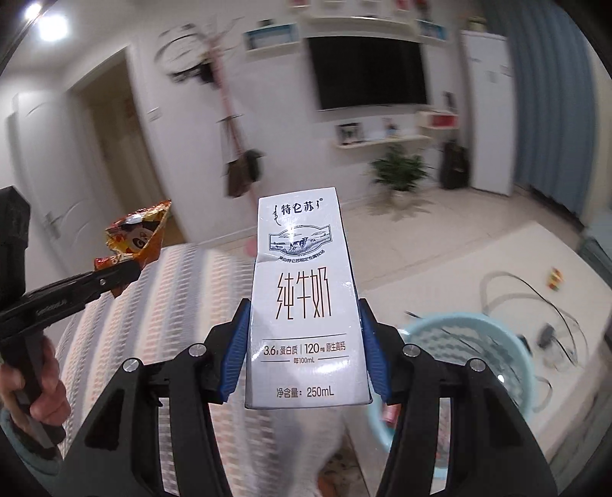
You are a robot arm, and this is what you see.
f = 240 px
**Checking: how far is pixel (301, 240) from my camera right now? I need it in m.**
I'd say 0.127 m.

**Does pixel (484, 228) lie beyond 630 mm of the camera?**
yep

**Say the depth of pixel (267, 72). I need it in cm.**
Estimated at 136.0 cm.

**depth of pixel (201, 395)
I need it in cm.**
Its depth is about 5.5 cm.

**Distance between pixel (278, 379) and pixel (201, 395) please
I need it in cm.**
3.9 cm

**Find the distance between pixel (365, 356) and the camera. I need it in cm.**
Its depth is about 8.8 cm.

